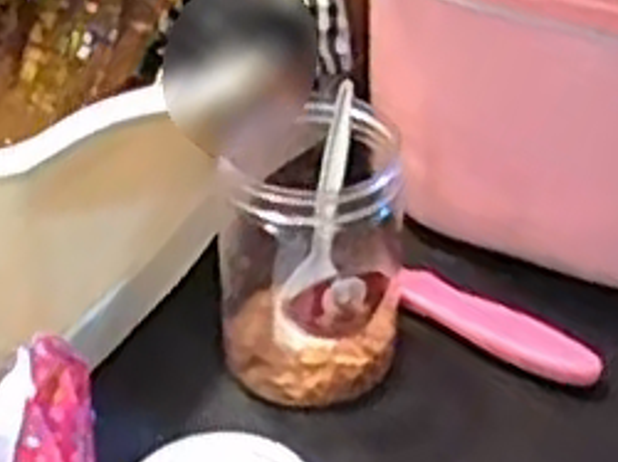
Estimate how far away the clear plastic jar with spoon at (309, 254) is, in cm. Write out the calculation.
Opposite edges: (309, 101), (309, 409)
Real size across the view ≈ 15.2 cm
Size in pixels = 409 - 101 = 308 px
Focal length ≈ 1420 px
Depth = focal length * real size / size in pixels = 1420 * 15.2 / 308 = 70.1 cm
